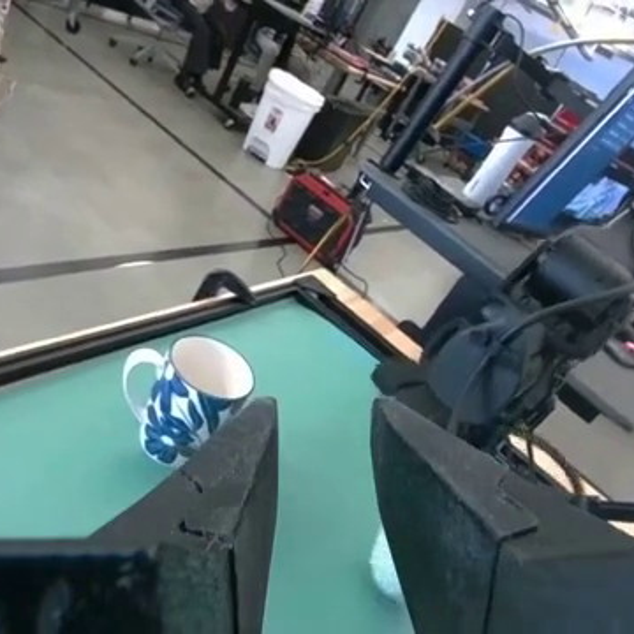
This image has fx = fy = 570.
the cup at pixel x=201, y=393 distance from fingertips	15.1 inches
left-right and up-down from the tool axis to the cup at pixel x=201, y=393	2.9 inches to the left, 6.6 inches down
